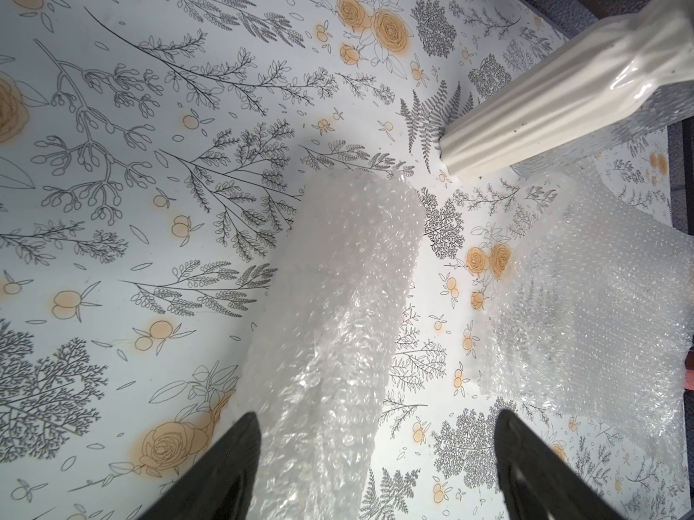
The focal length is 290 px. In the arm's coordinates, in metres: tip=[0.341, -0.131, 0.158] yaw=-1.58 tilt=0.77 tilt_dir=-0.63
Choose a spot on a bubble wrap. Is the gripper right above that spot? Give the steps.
Bubble wrap: pixel (315, 369)
Going straight down, the gripper lands at: (312, 378)
Gap right in the image ≈ 0.002 m
Gap up in the image ≈ 0.004 m
Image right, in the arm's axes = (cos(yaw), sin(yaw)) = (cos(-1.58), sin(-1.58)) = (-0.009, -1.000)
Image up, in the arm's axes = (-sin(yaw), cos(yaw)) = (1.000, -0.009)
Move = gap right * image right + gap up * image up = 0.002 * (-0.009, -1.000) + 0.004 * (1.000, -0.009) = (0.004, -0.002) m
Target = tip + move = (0.341, -0.131) + (0.004, -0.002) = (0.345, -0.133) m
Length of the move = sqrt(0.004^2 + (-0.002)^2) = 0.004 m
Lined up (within 0.02 m)? 0.004 < 0.02, so yes
